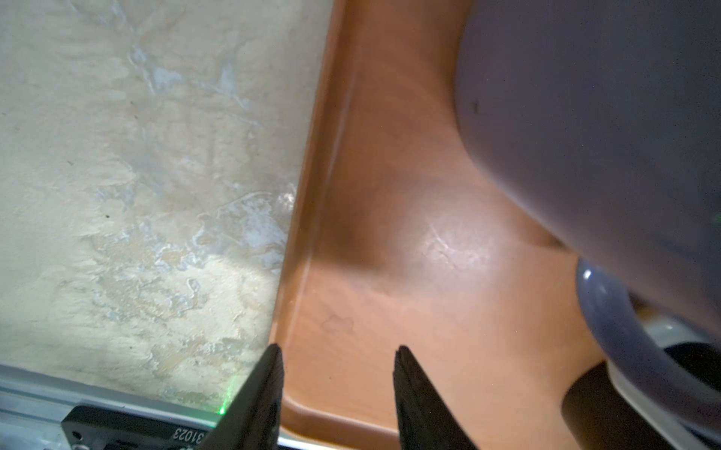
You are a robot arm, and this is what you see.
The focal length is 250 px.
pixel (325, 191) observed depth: 9.7 cm
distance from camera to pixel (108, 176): 10.2 cm
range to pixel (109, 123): 9.3 cm
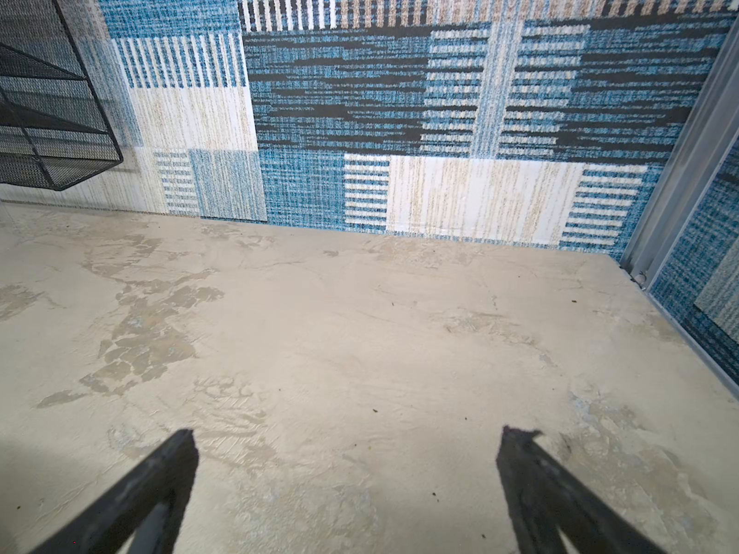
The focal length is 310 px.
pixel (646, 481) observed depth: 21.1 cm
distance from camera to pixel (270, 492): 19.3 cm
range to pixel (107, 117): 49.5 cm
